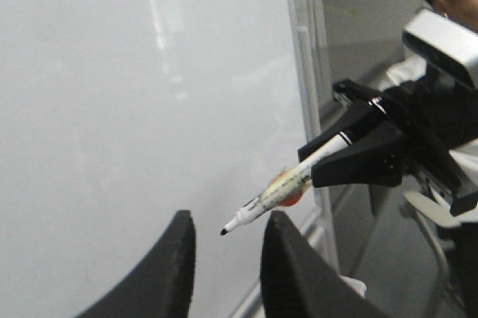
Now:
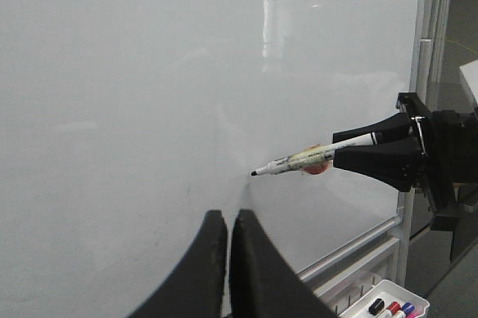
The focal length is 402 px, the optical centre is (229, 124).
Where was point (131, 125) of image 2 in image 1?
out of view
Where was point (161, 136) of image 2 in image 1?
[29, 228]
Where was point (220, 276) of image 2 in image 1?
on the gripper
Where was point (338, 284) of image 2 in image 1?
hidden
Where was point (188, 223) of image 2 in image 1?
hidden
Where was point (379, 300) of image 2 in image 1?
hidden
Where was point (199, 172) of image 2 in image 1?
[92, 251]
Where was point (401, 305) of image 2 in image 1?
hidden
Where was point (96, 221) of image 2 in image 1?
out of view
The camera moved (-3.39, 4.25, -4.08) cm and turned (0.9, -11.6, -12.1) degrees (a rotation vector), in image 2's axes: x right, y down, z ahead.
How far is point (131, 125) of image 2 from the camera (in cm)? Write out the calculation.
Match in image 1: out of view, so can't triangulate
Depth ≈ 32.5 cm
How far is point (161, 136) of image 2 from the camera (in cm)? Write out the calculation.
Match in image 1: (29, 228)
Lens distortion: small
Without the rotation = (29, 228) rotated by (-0.9, 11.6, 12.1) degrees = (105, 193)
Disparity in y = 193 - 136 = 57 px
Pixels from centre = 193 - 124 = 69 px
Depth = (focal length × move down - pixels from centre × move ahead) / disparity = (402 × 4.25 - 69 × (-4.08)) / 57 = (1708.5 - (-281.52)) / 57 = 1990.02 / 57 = 34.9 cm
